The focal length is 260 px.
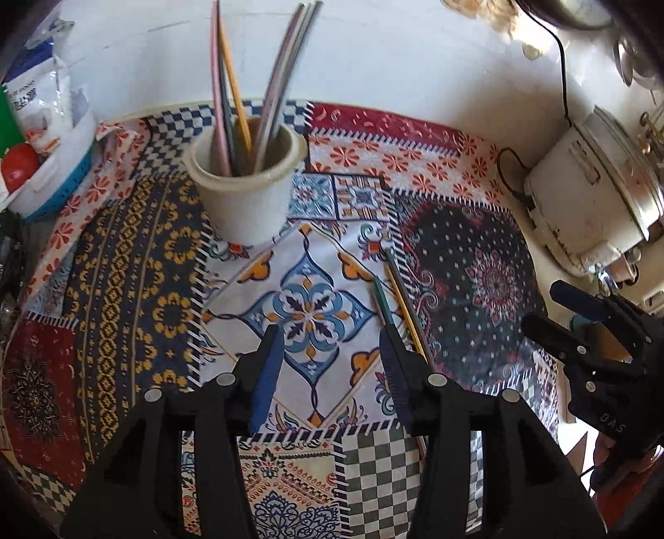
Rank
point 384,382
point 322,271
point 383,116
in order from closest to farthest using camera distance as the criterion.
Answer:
point 384,382 → point 322,271 → point 383,116

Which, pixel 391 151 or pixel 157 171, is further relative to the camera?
pixel 391 151

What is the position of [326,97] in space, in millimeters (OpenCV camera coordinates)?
(-8, -234, 297)

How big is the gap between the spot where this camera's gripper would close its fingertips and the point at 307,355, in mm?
92

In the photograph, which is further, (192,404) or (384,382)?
(384,382)

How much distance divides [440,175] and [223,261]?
323mm

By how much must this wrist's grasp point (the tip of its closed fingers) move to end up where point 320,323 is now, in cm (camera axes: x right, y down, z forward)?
(-1.0, 1.6, 9.3)

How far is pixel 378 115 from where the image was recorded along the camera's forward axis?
12.55 inches

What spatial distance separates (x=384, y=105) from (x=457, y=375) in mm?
364

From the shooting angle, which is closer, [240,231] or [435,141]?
[240,231]

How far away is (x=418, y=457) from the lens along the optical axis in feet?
0.603

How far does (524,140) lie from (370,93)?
328 millimetres

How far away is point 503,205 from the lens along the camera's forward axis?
365 mm

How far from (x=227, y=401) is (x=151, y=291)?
0.198 m

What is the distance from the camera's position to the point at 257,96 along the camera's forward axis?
28.1 centimetres

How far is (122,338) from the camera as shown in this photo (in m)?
0.174

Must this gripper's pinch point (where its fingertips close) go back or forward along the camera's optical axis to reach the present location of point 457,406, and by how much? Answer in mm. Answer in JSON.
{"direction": "back", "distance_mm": 70}

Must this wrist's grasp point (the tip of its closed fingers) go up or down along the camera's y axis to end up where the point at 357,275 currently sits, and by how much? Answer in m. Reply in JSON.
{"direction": "up", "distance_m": 0.026}

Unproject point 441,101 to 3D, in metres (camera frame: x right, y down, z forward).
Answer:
(0.166, -0.252, 0.302)

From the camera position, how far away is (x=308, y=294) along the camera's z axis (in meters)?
0.233

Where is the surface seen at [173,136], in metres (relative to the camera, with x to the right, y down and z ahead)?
(-0.232, -0.191, 0.284)

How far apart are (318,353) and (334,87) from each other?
0.326 metres

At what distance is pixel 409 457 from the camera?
7.22 inches

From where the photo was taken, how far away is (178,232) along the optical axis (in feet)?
0.757

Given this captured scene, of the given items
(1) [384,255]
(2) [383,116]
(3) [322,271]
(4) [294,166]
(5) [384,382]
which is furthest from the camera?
(2) [383,116]

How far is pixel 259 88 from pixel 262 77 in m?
0.019

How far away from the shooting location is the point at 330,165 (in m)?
0.309
